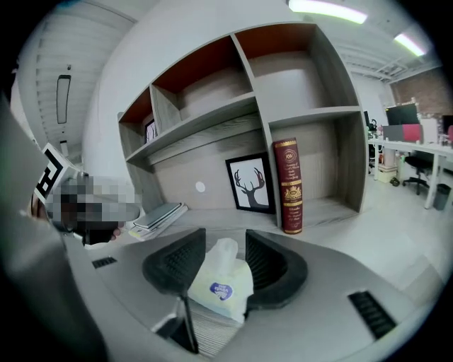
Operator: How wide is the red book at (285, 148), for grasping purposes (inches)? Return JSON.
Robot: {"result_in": 1.7}
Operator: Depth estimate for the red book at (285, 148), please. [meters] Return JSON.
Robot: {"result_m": 0.182}
